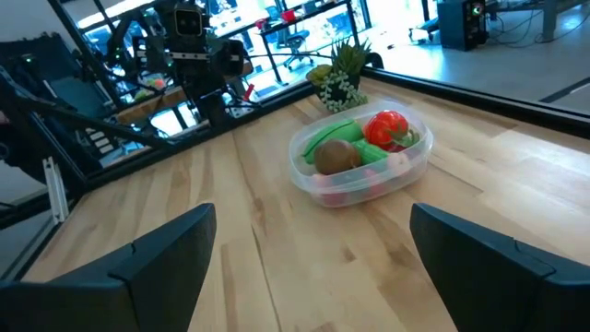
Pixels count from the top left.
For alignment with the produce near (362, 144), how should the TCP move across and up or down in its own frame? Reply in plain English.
Aligning the claw with the produce near (362, 144) in the end effector's frame takes 75 mm right and 51 mm down.
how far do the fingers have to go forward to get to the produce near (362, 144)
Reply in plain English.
The forward offset of the produce near (362, 144) from the gripper's fingertips along the tool axis is 268 mm.
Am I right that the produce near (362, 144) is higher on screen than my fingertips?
Yes.
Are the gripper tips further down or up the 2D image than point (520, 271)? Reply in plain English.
The gripper tips are further up in the 2D image.
